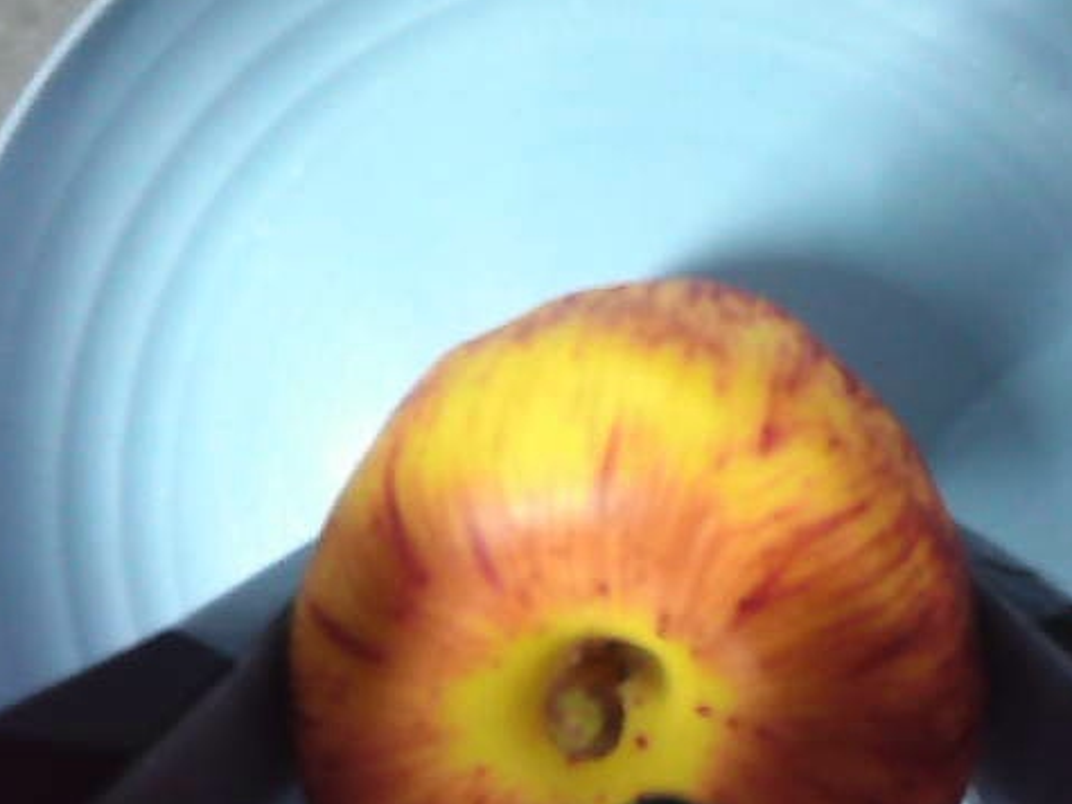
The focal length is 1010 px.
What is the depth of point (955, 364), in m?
0.146
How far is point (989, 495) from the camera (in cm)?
14.6
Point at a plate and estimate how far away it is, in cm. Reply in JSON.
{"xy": [583, 75], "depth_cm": 14.9}
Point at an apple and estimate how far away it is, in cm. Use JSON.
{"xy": [630, 592], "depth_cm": 8.1}
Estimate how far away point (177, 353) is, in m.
0.158
